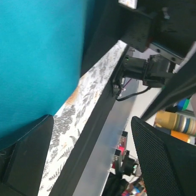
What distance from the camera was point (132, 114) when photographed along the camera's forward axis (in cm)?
106.7

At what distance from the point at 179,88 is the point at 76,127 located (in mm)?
201

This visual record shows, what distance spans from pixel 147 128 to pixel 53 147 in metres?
0.17

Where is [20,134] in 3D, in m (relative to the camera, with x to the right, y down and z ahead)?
(-0.045, 0.021, 0.096)

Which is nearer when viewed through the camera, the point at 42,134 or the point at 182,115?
the point at 42,134

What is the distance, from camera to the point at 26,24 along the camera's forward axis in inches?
4.69

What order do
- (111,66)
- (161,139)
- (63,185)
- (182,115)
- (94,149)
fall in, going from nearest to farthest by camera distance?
(161,139) → (63,185) → (111,66) → (94,149) → (182,115)

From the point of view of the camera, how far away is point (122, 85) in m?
0.51

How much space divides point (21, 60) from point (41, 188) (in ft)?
0.65

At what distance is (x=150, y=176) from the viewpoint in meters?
0.10

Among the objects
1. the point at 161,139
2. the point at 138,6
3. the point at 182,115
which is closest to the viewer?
the point at 161,139

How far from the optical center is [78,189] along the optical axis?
0.40 m

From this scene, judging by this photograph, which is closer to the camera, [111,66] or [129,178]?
[111,66]

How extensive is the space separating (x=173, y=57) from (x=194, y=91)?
1.80 inches

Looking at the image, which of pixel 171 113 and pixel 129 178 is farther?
pixel 171 113

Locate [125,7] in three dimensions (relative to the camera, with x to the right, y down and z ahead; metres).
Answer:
(0.029, -0.096, 0.179)

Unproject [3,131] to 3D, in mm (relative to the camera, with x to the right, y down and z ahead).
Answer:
(-76, 26, 130)

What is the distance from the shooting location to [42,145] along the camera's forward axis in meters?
0.12

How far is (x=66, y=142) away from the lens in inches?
10.96

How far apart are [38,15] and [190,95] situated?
16.2cm

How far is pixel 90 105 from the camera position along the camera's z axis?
0.34 metres

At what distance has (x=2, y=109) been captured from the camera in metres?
0.12

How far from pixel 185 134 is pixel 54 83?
2952 mm
